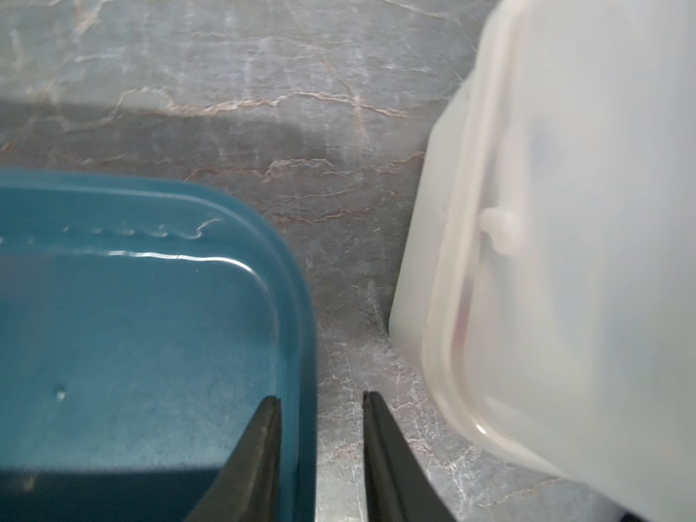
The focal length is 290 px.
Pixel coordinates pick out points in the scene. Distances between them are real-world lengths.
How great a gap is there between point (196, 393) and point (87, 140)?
142 millimetres

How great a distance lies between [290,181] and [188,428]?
0.131 m

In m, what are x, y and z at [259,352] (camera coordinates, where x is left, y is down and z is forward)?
(0.046, 0.044, 0.147)

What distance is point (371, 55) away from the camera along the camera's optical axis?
0.593 ft

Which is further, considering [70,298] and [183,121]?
[183,121]

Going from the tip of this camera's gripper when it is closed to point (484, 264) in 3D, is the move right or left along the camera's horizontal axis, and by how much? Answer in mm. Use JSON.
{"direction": "right", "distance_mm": 49}

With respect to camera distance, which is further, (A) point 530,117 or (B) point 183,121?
(B) point 183,121

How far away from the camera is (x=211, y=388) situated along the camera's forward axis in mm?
142

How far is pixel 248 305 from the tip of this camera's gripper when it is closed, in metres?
0.072

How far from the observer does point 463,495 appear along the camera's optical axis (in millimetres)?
163

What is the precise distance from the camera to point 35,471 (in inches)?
4.91

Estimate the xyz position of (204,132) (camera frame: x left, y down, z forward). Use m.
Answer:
(0.083, -0.069, 0.158)

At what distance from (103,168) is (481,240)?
0.188 metres

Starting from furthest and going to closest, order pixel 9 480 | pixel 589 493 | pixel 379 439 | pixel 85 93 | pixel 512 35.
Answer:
1. pixel 589 493
2. pixel 85 93
3. pixel 9 480
4. pixel 512 35
5. pixel 379 439

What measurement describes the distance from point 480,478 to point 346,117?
0.660 feet

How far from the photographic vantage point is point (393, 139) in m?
0.177

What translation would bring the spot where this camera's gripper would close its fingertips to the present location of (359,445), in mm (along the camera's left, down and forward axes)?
(-14, 41, 60)

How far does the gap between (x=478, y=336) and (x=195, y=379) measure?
13.0cm

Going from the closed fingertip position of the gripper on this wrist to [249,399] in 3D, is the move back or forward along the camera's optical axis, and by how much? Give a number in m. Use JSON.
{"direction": "forward", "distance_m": 0.048}

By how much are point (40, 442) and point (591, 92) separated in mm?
240

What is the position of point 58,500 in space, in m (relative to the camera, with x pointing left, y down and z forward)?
(0.135, 0.104, 0.125)

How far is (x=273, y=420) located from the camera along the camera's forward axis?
0.084 meters

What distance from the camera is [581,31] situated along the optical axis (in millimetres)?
76

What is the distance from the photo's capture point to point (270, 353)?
0.147 meters

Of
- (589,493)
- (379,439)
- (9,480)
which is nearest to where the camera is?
(379,439)

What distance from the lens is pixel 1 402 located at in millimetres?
124

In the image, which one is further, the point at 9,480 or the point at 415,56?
the point at 415,56
